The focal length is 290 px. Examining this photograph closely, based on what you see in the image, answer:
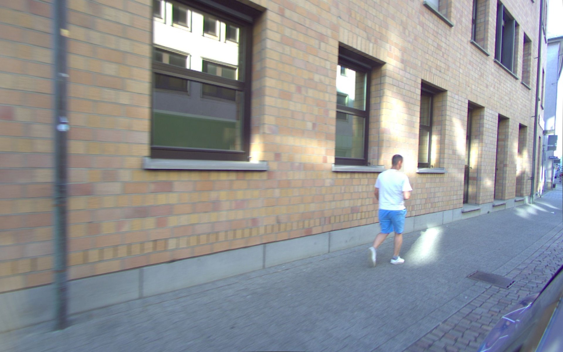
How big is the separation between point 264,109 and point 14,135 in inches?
104

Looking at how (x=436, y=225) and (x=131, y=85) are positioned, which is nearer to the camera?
(x=131, y=85)

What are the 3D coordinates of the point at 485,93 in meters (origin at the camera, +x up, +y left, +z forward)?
(2.48, -6.80, 9.51)

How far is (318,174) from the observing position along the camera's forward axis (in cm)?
474

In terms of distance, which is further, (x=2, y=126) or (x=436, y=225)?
(x=436, y=225)

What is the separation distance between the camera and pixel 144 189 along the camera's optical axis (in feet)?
10.1

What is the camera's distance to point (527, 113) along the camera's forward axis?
12983 mm

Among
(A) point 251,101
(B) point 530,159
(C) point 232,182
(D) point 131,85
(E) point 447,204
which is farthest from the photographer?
(B) point 530,159

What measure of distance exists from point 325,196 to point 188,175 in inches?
94.3

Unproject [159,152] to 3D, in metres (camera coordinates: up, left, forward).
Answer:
(0.24, 1.43, 3.52)

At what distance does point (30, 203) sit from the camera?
2511 millimetres

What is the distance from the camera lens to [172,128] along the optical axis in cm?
363

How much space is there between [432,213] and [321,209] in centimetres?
418

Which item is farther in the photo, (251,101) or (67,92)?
(251,101)

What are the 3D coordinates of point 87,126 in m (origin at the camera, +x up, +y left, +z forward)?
(0.42, 1.79, 2.74)

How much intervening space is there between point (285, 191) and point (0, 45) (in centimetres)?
331

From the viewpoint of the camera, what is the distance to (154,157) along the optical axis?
3353mm

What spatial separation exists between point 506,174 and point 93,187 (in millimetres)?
14024

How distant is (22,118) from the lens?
8.01ft

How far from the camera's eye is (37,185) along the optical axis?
2.54 m

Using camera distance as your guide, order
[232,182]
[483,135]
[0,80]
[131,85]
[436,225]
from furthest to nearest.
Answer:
[483,135] > [436,225] > [232,182] > [131,85] > [0,80]

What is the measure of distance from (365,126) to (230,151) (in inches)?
131

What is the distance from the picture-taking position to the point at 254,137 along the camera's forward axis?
4244 mm
